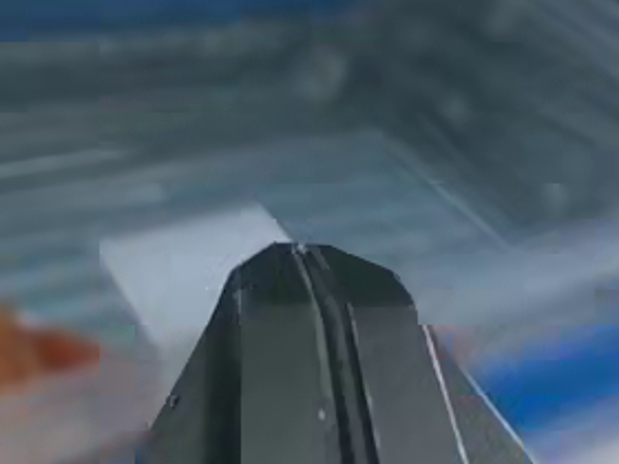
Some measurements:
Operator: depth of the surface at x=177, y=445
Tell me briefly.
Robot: In this image, the depth of the surface at x=177, y=445 is roughly 68 mm.
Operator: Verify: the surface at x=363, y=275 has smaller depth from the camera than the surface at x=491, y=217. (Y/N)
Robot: Y
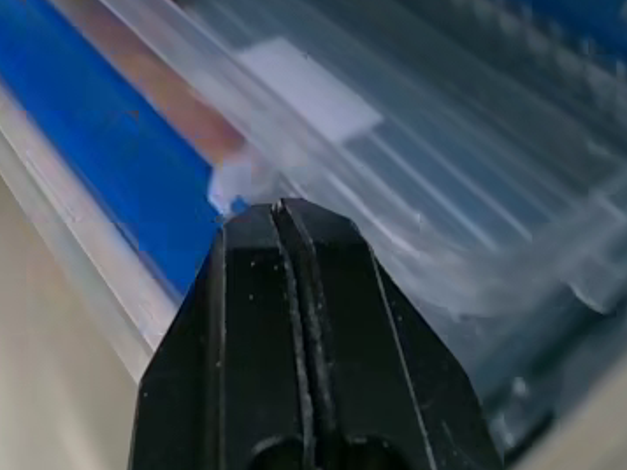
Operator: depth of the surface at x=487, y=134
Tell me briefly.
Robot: In this image, the depth of the surface at x=487, y=134 is roughly 258 mm.
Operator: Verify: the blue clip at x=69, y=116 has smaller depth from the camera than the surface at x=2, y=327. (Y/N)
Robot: Y
